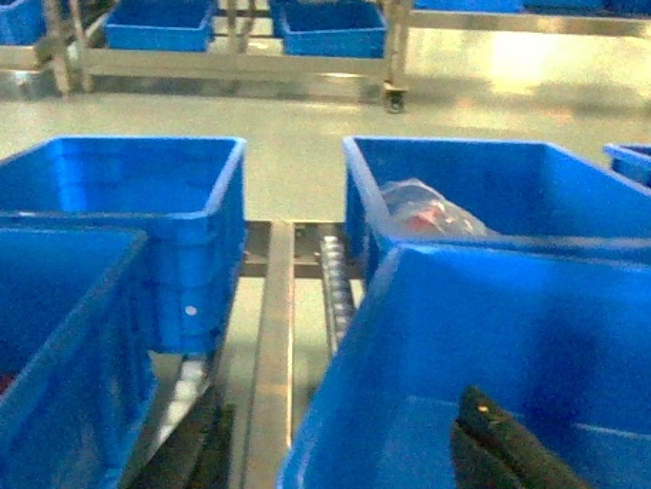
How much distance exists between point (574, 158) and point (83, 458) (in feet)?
2.449

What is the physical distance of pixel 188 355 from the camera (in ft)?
2.046

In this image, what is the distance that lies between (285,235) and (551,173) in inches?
16.17

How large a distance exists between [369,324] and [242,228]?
52.3 centimetres

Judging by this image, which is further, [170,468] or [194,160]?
[194,160]

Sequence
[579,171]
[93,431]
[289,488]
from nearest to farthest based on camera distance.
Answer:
[289,488]
[93,431]
[579,171]

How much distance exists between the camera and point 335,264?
2.820ft

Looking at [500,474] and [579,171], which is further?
[579,171]

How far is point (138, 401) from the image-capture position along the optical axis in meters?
0.519

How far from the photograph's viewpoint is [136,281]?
0.487m

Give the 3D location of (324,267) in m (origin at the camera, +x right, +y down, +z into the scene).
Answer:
(-0.003, 0.035, 0.857)

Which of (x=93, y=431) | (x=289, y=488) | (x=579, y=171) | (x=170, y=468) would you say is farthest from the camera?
(x=579, y=171)

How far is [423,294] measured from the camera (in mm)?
516

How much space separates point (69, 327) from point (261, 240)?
1.871 ft

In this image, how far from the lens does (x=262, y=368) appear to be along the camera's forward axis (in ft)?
1.891

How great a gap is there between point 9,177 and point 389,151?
548 mm

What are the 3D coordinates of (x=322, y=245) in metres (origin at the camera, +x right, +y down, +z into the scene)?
(-0.006, 0.003, 0.912)

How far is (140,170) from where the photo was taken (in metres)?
0.904

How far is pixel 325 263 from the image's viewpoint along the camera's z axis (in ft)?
2.845

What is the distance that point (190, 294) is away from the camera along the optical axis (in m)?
0.580

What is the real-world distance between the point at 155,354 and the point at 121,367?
7.40 inches

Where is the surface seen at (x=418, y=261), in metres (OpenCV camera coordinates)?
(0.079, 0.015, 0.502)

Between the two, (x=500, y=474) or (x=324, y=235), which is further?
(x=324, y=235)
